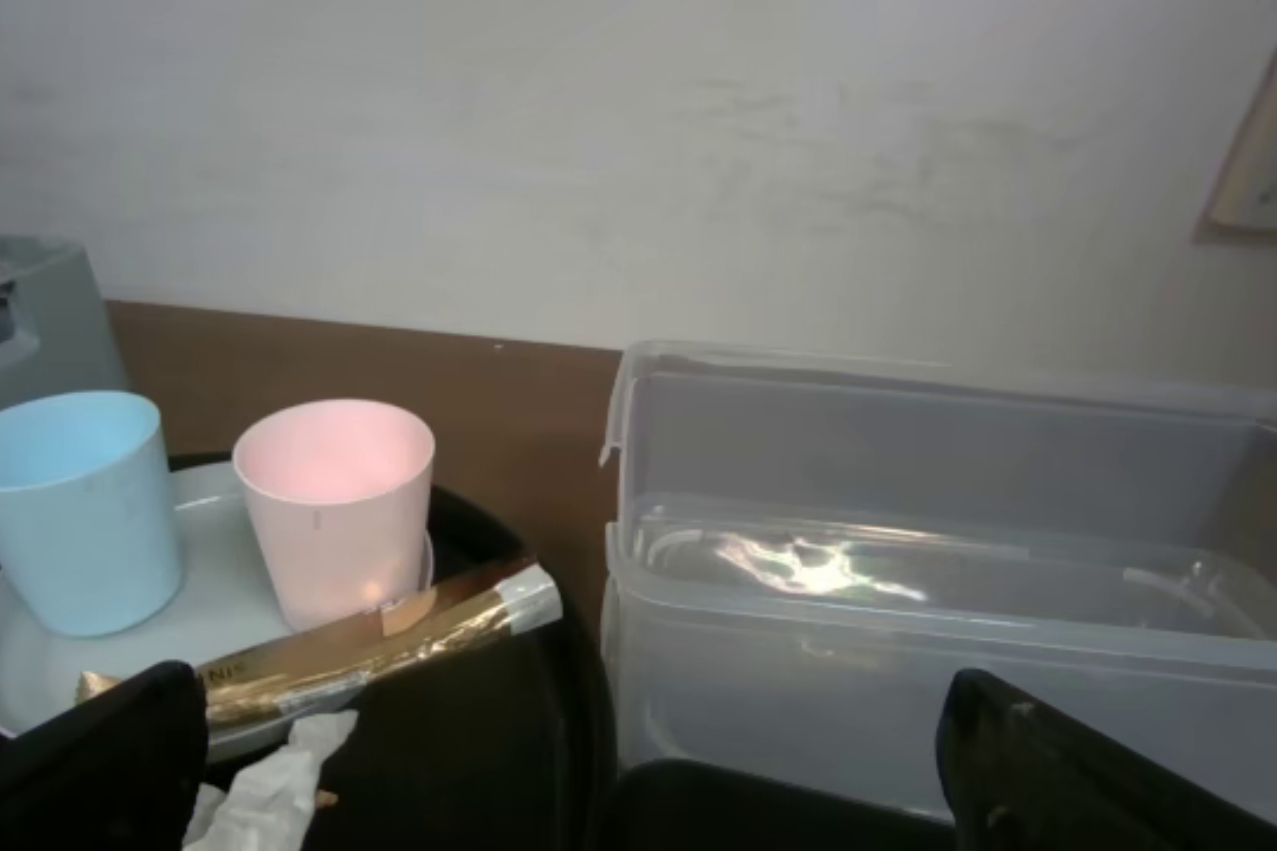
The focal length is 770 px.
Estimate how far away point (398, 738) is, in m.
0.286
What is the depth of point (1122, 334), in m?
0.560
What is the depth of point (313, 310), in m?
0.657
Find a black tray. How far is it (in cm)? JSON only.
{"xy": [471, 767], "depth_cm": 27.7}
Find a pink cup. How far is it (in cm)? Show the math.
Pixel: (334, 457)
Edge pixels: (316, 402), (383, 601)
Apparent span = √((383 - 316)² + (601 - 402)²) = 210 px
Physical span ≈ 9.0 cm
Depth = focal length × physical span / apparent span = 770 × 9.0 / 210 = 33.0 cm
